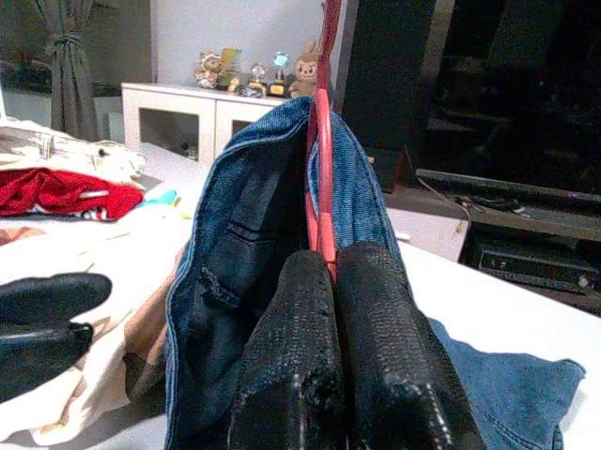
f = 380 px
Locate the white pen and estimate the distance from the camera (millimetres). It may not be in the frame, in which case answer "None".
None
Locate the denim and estimate the distance from the camera (millimetres). It may not be in the frame, in which case answer "None".
(x=235, y=244), 230 millimeters
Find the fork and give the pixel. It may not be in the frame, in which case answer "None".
None
